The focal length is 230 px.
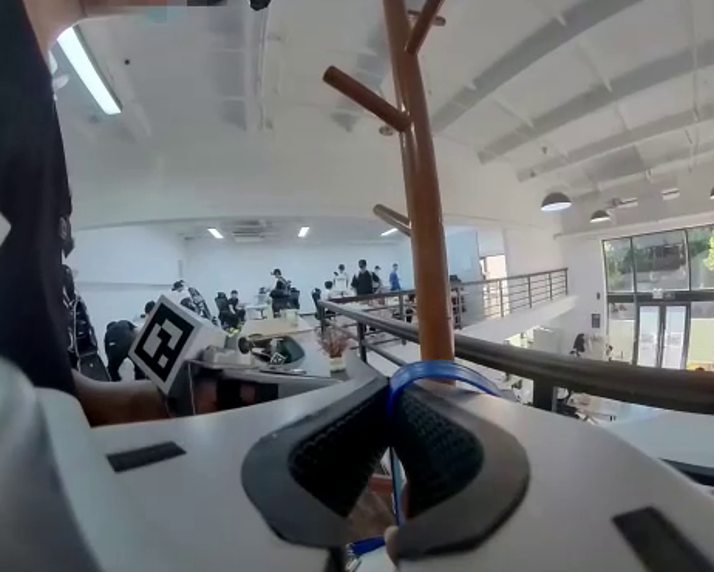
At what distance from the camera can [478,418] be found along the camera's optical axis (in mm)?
67

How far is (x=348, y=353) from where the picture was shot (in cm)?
160.3

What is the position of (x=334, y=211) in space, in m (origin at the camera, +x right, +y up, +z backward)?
(-0.350, 1.110, -3.385)

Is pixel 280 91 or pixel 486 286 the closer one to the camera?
pixel 280 91

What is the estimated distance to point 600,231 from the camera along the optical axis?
369.9 cm

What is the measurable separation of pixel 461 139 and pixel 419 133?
4316 mm

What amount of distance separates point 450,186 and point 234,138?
3.560m

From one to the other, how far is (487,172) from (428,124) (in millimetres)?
4992

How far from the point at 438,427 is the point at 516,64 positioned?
3.729 m

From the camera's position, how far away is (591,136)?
2374 mm

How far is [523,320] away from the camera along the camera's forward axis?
4.196m

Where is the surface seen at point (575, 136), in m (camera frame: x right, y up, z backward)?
(3.772, 2.610, -2.532)

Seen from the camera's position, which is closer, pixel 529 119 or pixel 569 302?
pixel 529 119

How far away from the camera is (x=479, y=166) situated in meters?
3.865

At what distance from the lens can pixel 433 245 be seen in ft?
0.669

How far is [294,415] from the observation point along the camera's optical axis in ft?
0.264

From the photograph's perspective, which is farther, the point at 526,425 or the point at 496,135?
the point at 496,135

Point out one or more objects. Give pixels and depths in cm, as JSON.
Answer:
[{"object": "coat rack", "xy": [424, 211], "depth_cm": 20.4}]
